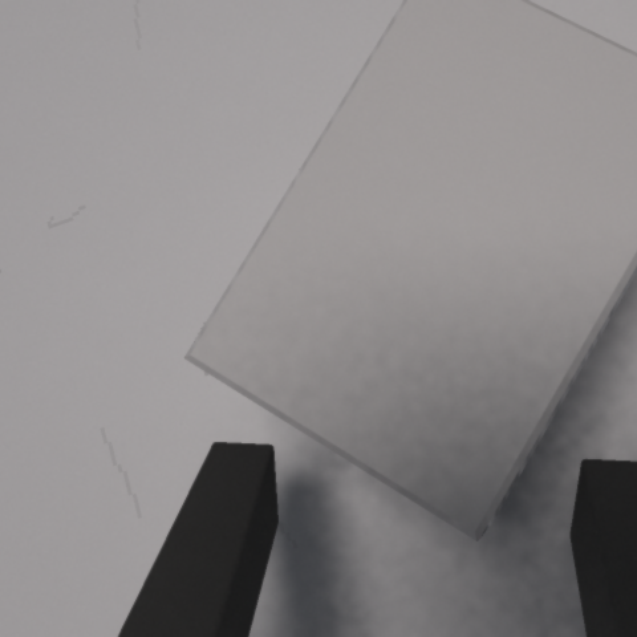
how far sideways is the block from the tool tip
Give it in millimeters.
right: 4 mm
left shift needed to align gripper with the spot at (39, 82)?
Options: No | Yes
Yes
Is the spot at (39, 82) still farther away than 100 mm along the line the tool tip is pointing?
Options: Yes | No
No
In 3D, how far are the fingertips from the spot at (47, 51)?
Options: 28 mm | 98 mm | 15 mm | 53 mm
98 mm
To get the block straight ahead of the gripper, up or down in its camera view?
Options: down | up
up
